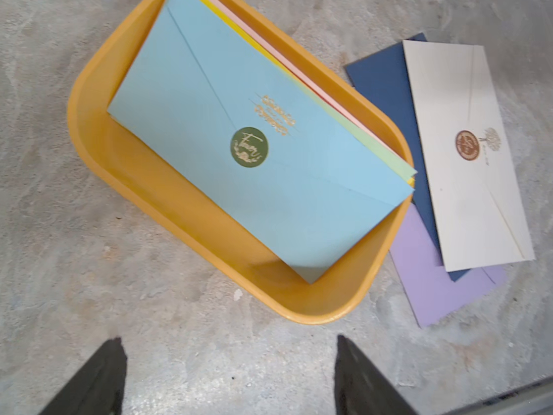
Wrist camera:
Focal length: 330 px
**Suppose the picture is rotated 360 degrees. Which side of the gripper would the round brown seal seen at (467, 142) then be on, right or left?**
right

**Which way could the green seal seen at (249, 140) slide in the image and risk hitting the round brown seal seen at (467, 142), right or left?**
right

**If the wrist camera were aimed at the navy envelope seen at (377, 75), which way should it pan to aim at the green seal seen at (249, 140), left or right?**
left

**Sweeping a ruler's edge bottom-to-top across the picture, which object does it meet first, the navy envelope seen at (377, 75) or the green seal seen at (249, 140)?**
the green seal

